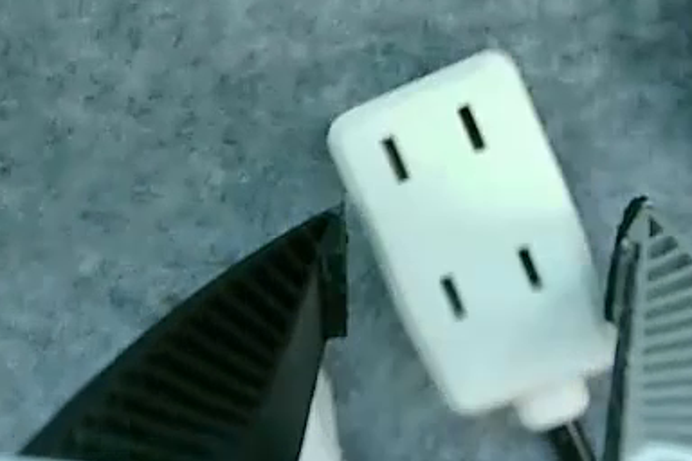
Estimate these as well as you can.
From one end to the other, the white outlet socket is roughly 5.9 centimeters.
The white outlet socket has a width of 3.1 centimeters.
The distance between the lens and the white outlet socket is 12.2 centimeters.
